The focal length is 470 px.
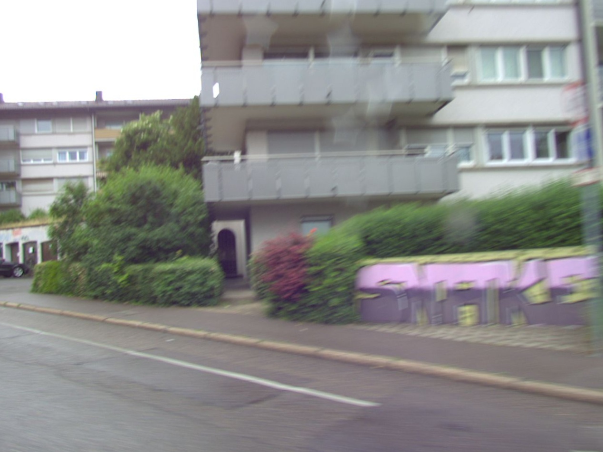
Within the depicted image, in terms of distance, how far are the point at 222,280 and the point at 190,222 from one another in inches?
83.1

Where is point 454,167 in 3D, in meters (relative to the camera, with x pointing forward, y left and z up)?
(15.29, -4.69, 1.76)

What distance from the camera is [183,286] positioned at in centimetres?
1184

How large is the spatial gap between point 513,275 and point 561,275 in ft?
2.21

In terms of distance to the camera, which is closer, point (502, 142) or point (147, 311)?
point (147, 311)

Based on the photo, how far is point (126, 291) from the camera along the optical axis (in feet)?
41.9

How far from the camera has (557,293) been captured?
25.9 ft

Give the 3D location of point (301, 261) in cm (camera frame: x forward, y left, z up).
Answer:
(960, 1, -70)

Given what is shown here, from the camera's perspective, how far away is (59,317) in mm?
11401

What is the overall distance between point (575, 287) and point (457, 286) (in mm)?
1751

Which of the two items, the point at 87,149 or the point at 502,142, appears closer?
the point at 502,142

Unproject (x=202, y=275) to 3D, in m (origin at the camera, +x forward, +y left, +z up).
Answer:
(12.03, 2.55, -1.25)

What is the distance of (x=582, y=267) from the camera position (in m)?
7.73

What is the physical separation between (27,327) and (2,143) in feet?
129

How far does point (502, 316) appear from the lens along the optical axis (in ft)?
27.2

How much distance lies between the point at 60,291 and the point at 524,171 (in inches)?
642

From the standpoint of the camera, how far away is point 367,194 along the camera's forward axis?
14.7m

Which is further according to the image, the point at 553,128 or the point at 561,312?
the point at 553,128

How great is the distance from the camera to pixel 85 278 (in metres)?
14.1

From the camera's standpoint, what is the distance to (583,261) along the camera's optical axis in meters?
7.77

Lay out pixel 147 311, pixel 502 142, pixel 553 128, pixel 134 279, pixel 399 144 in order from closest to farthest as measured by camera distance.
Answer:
pixel 147 311, pixel 134 279, pixel 399 144, pixel 553 128, pixel 502 142

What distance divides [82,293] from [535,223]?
12455mm

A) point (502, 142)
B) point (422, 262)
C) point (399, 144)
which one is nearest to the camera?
point (422, 262)
